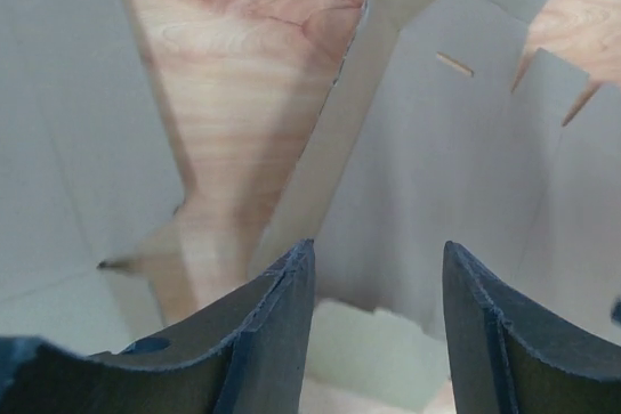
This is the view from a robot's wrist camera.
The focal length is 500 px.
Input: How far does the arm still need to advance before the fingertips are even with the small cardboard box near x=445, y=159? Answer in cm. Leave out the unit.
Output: 14.7
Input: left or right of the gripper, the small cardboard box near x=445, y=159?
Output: right
